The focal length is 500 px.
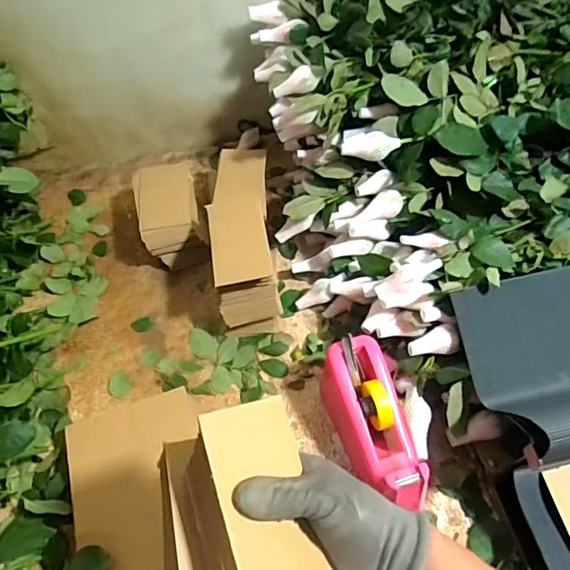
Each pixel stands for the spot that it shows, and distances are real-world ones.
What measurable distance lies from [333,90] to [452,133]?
18.2 cm

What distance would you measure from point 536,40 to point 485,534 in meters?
0.73

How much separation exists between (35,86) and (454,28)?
2.258 feet

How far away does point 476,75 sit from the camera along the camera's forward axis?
76.0cm

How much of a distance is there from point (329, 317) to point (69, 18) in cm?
63.4

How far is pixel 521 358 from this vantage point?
606 millimetres

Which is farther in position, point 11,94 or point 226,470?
point 11,94

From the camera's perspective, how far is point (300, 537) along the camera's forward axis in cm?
36.3

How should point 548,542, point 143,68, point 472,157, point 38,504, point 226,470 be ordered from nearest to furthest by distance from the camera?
point 226,470 < point 548,542 < point 38,504 < point 472,157 < point 143,68

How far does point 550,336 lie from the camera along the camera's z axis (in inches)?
23.79

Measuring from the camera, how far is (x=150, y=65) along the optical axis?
2.863 feet

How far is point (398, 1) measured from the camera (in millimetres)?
767

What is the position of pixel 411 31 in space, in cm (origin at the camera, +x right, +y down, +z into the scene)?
(19.3, -38.7, 76.5)

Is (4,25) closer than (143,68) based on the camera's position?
Yes

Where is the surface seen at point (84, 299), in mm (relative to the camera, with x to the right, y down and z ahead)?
(-321, 24, 805)

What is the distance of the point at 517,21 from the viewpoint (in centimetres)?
80.3

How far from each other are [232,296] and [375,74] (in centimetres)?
38.8

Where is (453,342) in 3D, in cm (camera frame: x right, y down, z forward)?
(20.6, 7.1, 61.5)

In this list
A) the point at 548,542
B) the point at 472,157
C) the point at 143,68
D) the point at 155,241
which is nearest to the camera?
the point at 548,542

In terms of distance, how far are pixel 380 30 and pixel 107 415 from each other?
68.3 cm

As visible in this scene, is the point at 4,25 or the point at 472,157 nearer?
the point at 472,157

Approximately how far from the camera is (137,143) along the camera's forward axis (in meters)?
0.96

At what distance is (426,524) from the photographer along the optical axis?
35.5 centimetres
